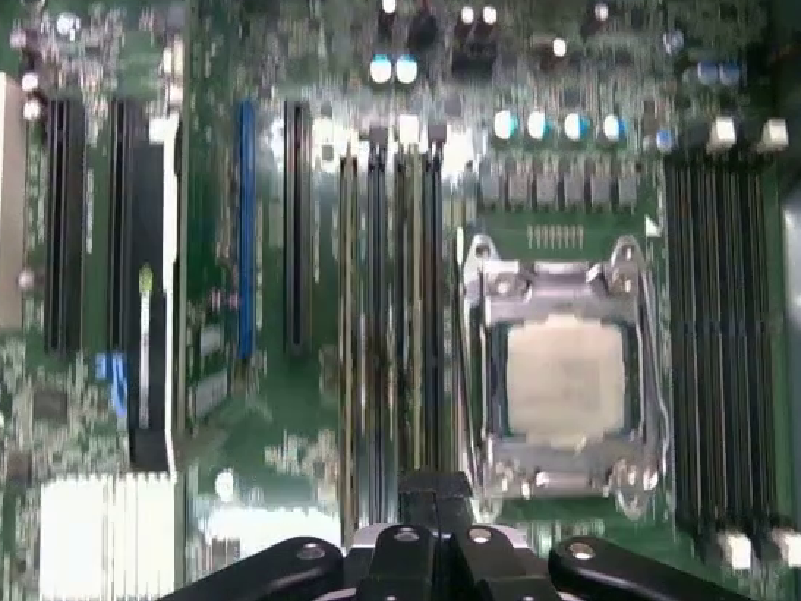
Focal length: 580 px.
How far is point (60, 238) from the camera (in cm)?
20.0
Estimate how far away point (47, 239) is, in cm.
20.0
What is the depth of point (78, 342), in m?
0.203
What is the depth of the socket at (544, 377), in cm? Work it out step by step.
Actual size: about 6.7 cm
Opposite edges: (482, 383), (658, 368)
Size in pixels = sqrt((658 - 482)^2 + (383 - 368)^2) = 177 px
Distance from the camera = focal length * actual size / size in pixels = 580 * 6.7 / 177 = 22.0 cm
